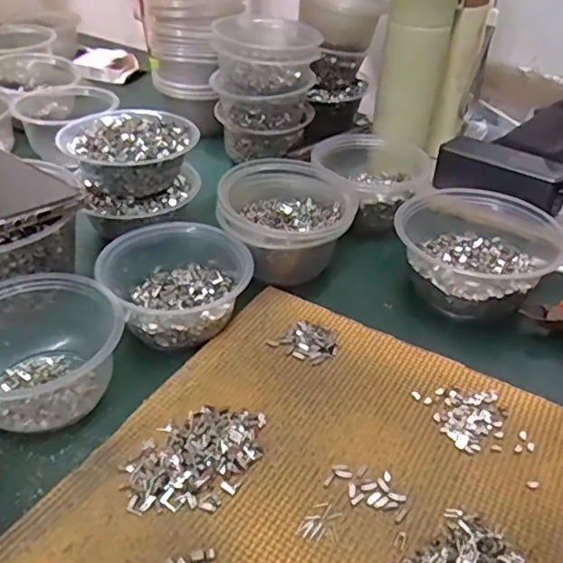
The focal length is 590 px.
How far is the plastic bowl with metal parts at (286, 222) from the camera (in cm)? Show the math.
Endpoints: (215, 208), (358, 208)
Real size: about 12.6 cm
Size in pixels = 358 - 215 = 143 px
Distance = focal length * real size / size in pixels = 590 * 12.6 / 143 = 52.0 cm
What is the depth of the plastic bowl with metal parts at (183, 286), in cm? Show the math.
Endpoints: (94, 274), (253, 274)
Real size: about 12.7 cm
Size in pixels = 253 - 94 = 159 px
Distance = focal length * real size / size in pixels = 590 * 12.7 / 159 = 47.1 cm
